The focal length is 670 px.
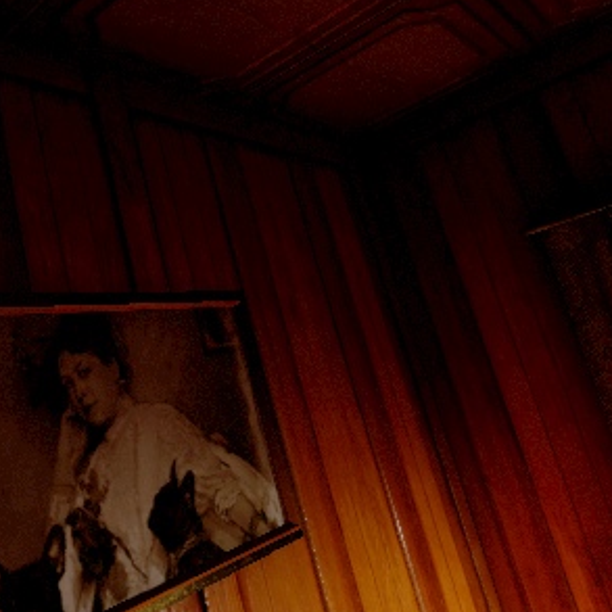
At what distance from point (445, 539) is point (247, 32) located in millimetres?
1754

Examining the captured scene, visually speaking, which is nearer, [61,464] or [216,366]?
[61,464]

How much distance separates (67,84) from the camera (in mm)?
1518

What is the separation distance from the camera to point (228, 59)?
1.82 meters

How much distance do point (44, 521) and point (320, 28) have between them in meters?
1.41

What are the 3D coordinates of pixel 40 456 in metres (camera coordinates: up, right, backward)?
(-0.27, -0.49, -1.18)

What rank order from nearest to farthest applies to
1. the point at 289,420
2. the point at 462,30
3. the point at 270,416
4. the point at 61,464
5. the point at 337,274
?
the point at 61,464, the point at 270,416, the point at 289,420, the point at 462,30, the point at 337,274

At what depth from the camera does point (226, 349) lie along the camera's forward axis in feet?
5.66

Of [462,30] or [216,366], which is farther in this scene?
[462,30]

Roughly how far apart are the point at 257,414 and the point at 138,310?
1.48ft

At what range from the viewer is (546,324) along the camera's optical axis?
98.3 inches

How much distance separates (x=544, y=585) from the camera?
100 inches

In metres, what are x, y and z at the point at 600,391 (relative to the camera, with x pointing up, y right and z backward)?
(-0.25, 0.88, -2.32)

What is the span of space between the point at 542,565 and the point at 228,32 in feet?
6.67

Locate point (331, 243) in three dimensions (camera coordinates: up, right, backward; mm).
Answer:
(229, 72, -2413)

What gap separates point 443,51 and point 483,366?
3.68 ft

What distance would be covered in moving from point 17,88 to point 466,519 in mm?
2112

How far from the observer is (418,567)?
223 centimetres

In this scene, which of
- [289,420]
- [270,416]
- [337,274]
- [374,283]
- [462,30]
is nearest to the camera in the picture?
[270,416]

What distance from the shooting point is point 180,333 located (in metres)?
1.59

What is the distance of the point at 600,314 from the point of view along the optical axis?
7.58 feet

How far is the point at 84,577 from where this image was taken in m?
1.20

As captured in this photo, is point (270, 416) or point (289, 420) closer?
point (270, 416)
